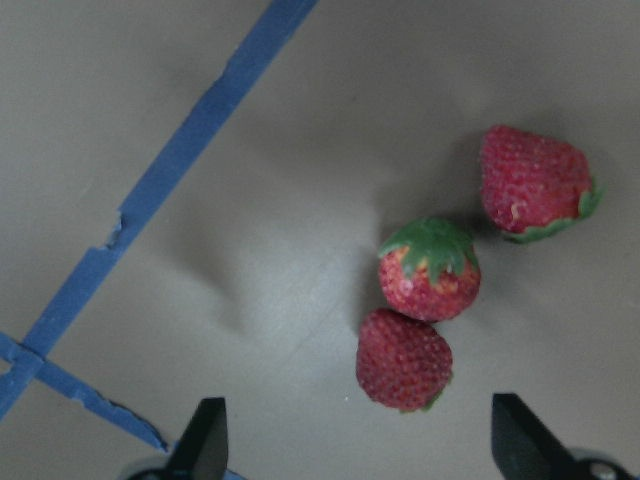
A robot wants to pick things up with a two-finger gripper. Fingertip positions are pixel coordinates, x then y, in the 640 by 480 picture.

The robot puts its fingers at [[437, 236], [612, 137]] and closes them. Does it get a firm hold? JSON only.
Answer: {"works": false, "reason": "blocked"}

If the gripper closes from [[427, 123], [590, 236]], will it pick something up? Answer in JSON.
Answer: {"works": true}

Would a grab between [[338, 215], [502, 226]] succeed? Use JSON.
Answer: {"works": false, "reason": "slips"}

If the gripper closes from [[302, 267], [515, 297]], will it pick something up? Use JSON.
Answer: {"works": true}

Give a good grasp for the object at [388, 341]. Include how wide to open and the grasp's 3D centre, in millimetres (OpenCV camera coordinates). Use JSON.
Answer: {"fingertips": [[329, 293], [483, 305]], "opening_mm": 54, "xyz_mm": [30, 20, 159]}

